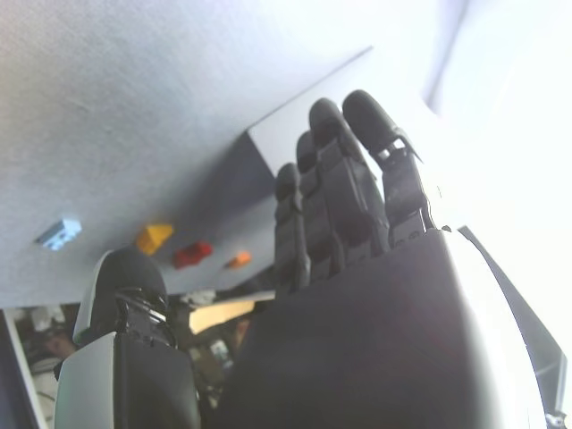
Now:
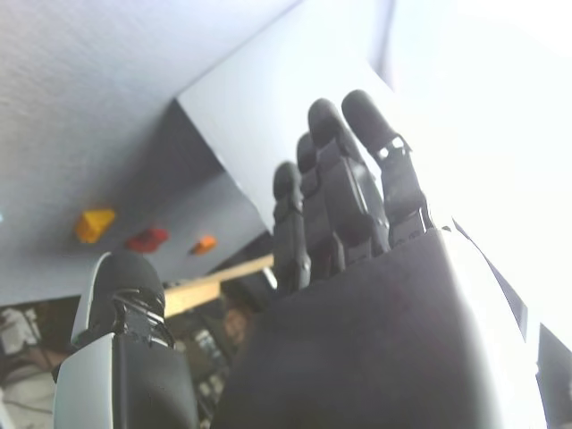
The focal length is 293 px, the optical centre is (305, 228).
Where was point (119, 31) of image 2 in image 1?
[213, 74]
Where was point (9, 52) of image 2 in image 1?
[121, 90]
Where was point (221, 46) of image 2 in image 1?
[294, 86]
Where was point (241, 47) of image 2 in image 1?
[311, 88]
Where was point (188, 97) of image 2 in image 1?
[258, 130]
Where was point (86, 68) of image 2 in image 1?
[179, 104]
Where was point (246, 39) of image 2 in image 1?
[316, 81]
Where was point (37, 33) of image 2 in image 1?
[147, 75]
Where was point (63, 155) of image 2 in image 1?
[143, 177]
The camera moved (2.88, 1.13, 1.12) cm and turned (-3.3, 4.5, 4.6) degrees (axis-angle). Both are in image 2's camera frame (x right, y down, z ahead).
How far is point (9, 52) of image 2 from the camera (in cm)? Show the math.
Match in image 1: (121, 90)
Lens distortion: too large to triangulate
Depth ≈ 15.5 cm
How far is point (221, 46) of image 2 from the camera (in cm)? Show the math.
Match in image 1: (294, 86)
Lens distortion: small
Corrected for the turn = (294, 86) rotated by (3.3, -4.5, -4.6) degrees = (258, 66)
Parallax in x = 258 - 221 = 37 px
Pixels from centre = 258 - 305 = -47 px
Depth = (focal length * move right - pixels from centre * move ahead) / parallax = (293 * 2.88 - (-47) * 1.12) / 37 = (843.84 - (-52.64)) / 37 = 896.48 / 37 = 24.2 cm
